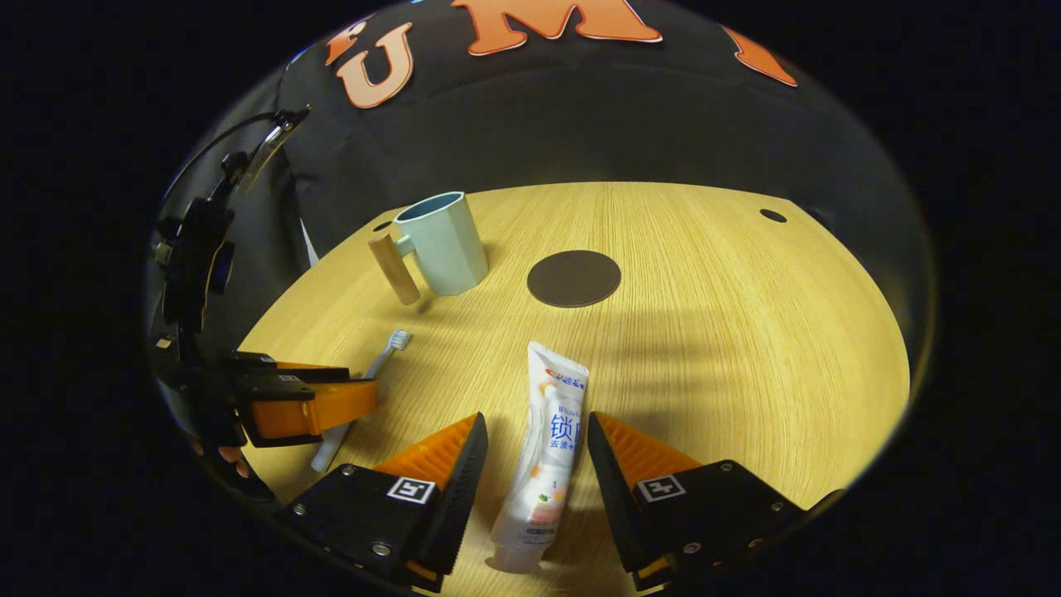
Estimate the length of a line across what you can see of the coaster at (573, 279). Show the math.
Real size ≈ 9.2 cm
Opposite edges: (527, 279), (620, 279)
Size in pixels = 620 − 527 = 93 px
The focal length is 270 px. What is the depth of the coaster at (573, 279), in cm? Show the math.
Depth = focal length × real size / size in pixels = 270 × 9.2 / 93 = 26.7 cm
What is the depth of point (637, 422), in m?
0.140
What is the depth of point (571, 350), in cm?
19.3
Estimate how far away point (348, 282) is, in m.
0.372
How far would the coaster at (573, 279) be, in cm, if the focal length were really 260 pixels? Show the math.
Depth = focal length × real size / size in pixels = 260 × 9.2 / 93 = 25.7 cm
